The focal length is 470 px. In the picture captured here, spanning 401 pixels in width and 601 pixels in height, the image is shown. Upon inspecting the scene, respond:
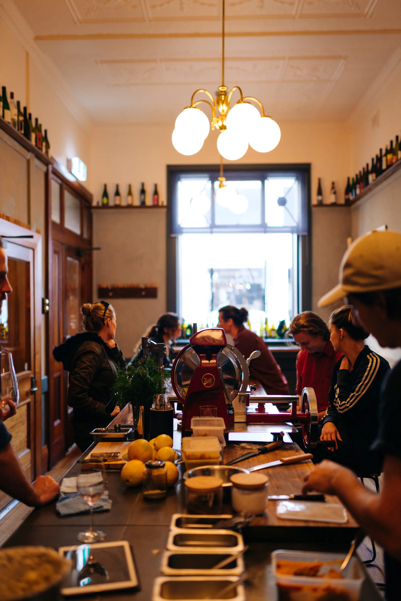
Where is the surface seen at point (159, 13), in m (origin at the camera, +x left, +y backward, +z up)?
(0.33, -3.82, 2.34)

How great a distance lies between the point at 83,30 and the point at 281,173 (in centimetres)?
319

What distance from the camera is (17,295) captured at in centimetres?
367

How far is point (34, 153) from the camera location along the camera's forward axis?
163 inches

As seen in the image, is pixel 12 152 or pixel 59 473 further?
pixel 59 473

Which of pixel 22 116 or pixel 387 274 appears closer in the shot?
pixel 387 274

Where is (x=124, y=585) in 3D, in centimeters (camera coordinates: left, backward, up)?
(16, -101, -61)

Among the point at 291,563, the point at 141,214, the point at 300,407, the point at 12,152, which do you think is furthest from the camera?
the point at 141,214

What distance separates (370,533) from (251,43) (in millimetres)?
4334

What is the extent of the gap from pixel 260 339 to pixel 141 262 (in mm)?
2572

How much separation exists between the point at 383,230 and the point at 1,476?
48.6 inches

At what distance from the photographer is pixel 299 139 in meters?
6.29

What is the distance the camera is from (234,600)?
3.06 ft

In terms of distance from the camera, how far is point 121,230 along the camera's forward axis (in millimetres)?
6344

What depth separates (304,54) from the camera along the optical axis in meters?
4.47

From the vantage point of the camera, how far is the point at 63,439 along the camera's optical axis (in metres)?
5.04

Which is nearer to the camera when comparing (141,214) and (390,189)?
(390,189)

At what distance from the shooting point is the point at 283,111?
5.89 metres

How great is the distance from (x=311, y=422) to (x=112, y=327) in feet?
5.39

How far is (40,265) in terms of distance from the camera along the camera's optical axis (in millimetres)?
4246

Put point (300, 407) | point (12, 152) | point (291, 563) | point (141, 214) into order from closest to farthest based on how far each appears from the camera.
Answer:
point (291, 563) < point (300, 407) < point (12, 152) < point (141, 214)

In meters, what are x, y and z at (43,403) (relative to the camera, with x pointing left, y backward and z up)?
(1.50, -4.47, -0.99)

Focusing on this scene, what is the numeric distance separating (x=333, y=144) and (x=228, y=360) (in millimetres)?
4905
